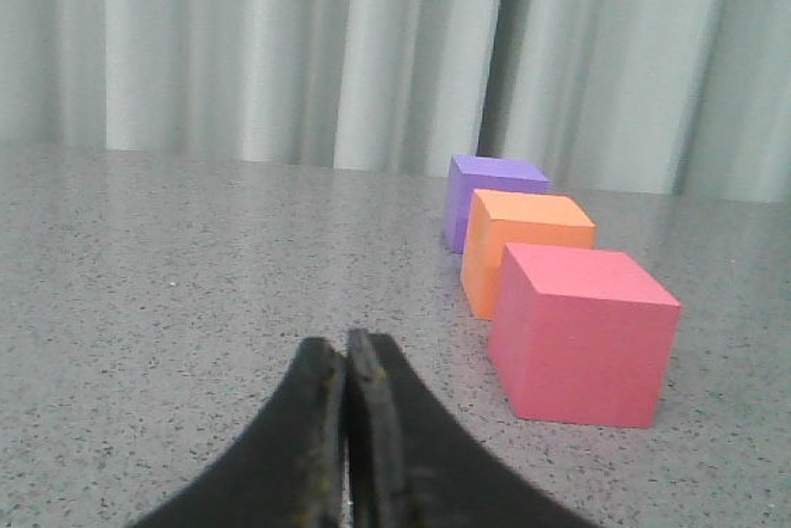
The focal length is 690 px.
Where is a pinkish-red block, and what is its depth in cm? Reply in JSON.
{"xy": [584, 329], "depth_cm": 28.9}
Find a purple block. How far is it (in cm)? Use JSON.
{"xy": [471, 172], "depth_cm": 48.2}
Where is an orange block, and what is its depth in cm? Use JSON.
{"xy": [502, 219], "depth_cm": 37.6}
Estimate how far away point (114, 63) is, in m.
0.670
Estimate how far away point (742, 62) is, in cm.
72.0
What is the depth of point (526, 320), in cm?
29.8
